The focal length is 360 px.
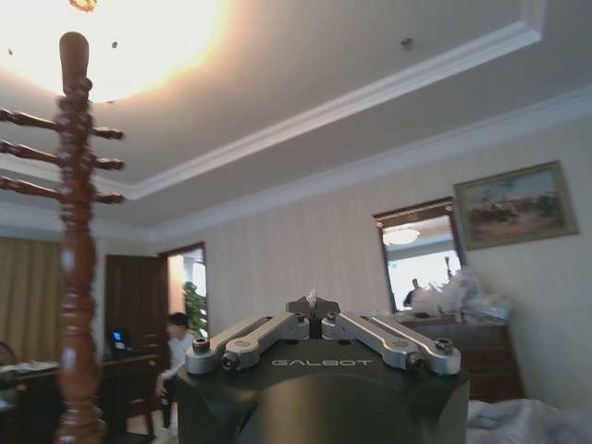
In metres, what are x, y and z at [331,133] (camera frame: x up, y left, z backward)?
(0.799, -0.345, -3.182)

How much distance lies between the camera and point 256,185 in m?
4.193

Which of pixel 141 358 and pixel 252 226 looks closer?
pixel 141 358

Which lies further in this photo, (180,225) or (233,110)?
(180,225)

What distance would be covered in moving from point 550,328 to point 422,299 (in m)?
0.971

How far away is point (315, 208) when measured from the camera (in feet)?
13.332

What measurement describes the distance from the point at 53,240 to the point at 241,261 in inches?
100.04

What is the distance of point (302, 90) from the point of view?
2745 millimetres

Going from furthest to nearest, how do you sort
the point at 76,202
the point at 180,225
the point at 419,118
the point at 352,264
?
the point at 180,225
the point at 352,264
the point at 419,118
the point at 76,202

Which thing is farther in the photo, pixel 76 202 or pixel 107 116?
pixel 107 116

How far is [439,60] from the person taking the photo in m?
2.521

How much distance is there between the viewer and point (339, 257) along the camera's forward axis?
12.514ft

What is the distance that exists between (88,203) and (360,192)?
10.461ft

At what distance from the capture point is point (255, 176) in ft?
12.907

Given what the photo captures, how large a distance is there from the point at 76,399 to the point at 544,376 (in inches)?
126.33

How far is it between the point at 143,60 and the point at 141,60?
0.63 inches

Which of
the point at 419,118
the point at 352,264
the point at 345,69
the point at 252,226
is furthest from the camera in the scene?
the point at 252,226

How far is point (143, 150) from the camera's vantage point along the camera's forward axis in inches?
134.75

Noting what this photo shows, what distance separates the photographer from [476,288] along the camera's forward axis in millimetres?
2704

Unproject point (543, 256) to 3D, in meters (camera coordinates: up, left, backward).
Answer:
(-0.258, -2.015, -2.881)

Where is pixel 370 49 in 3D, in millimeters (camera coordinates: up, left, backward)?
(1157, -516, -2379)

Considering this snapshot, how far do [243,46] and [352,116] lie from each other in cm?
106.4

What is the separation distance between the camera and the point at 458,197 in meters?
3.288
